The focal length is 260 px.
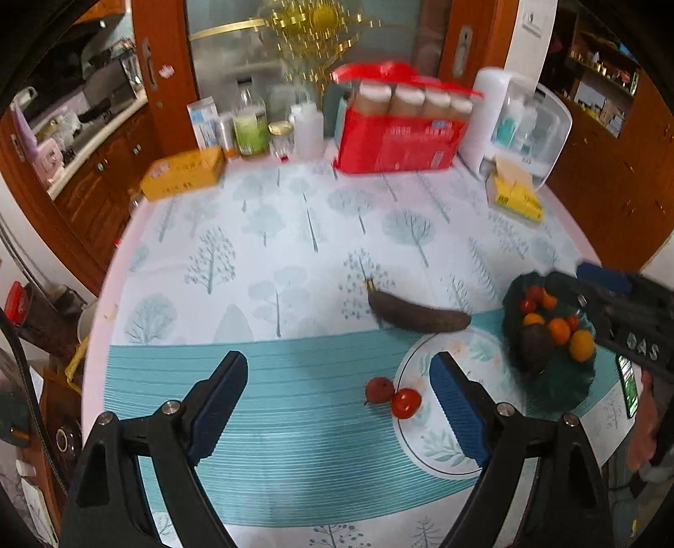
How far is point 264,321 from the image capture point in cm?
31.2

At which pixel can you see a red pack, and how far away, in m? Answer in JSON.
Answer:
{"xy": [398, 141], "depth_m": 0.418}

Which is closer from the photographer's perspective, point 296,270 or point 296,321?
point 296,321

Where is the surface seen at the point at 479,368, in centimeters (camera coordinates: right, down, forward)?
(18.8, 10.8, 28.8)

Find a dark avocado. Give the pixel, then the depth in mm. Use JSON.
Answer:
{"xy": [533, 344], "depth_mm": 252}

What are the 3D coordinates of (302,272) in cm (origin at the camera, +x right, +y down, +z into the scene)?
(-4.5, -1.8, 35.5)

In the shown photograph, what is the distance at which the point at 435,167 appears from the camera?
50.9 cm

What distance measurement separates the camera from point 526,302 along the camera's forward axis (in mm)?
317

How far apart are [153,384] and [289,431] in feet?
0.605

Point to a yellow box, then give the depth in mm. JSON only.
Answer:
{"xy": [183, 173], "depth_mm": 419}

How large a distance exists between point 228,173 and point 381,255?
0.370 meters

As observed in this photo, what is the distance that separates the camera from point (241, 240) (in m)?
0.380

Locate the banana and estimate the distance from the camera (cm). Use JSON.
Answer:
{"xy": [417, 315], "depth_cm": 29.3}

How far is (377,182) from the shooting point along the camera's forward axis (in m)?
0.478

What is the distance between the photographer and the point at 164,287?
1.078 ft

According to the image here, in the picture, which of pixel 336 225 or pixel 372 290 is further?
pixel 336 225

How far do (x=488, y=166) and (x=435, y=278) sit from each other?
0.358 metres

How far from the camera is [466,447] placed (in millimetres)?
68

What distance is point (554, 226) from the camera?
18.41 inches

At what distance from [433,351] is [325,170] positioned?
39.8cm
